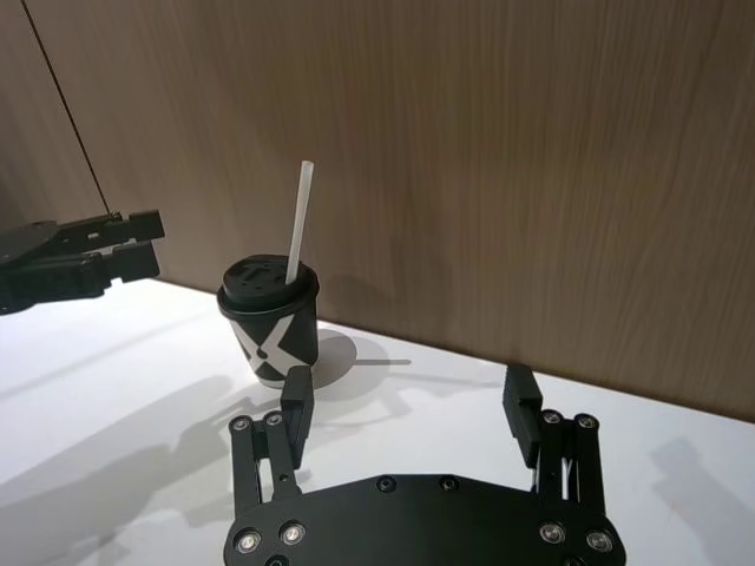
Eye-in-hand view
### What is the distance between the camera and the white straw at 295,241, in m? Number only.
0.371

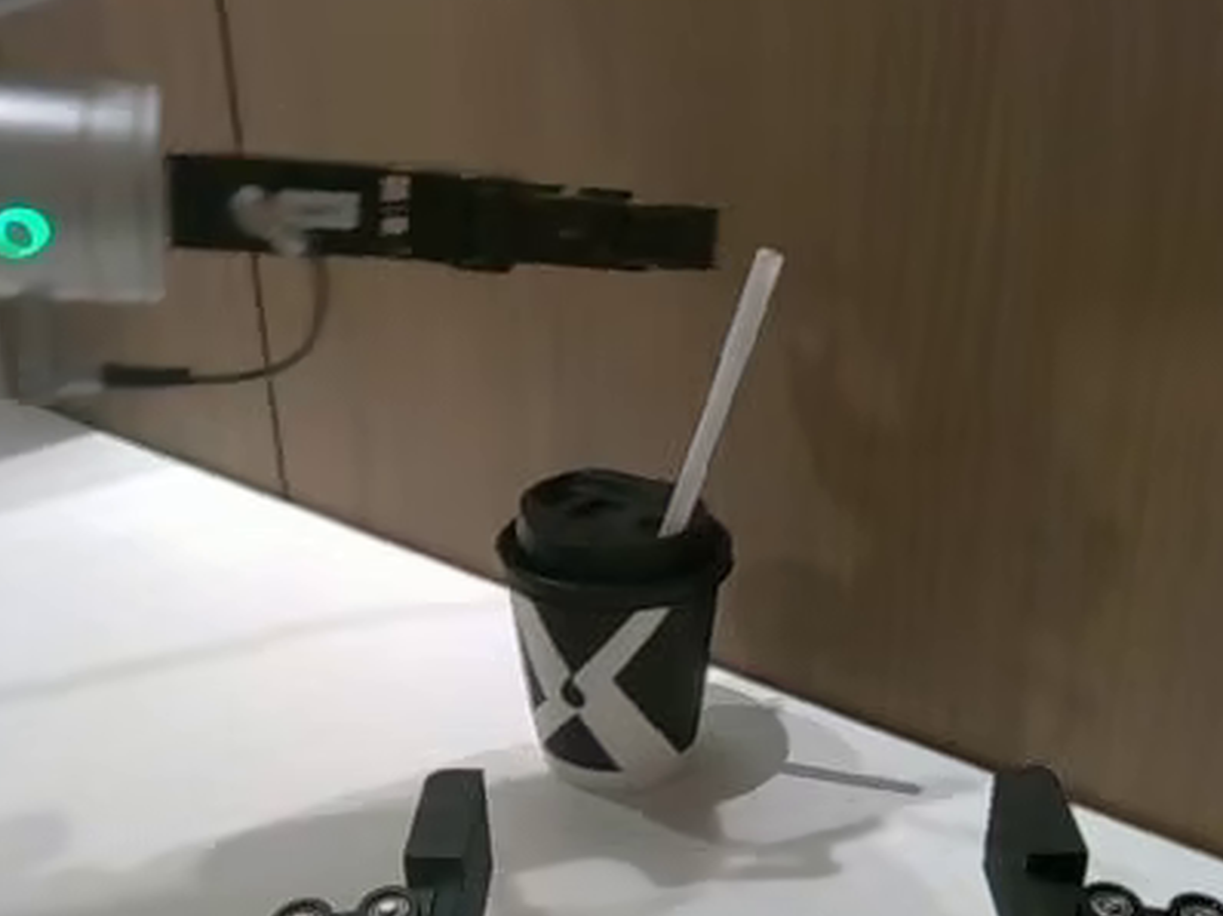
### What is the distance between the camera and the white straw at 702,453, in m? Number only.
0.426

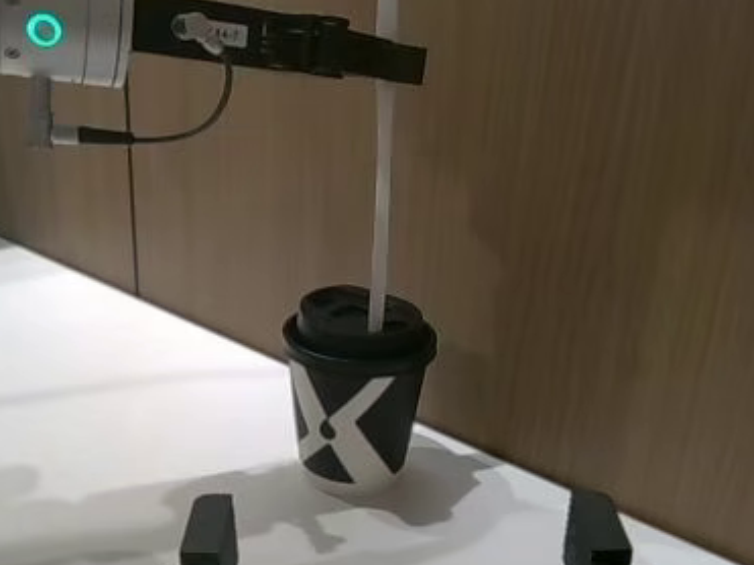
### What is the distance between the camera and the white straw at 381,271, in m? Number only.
0.440

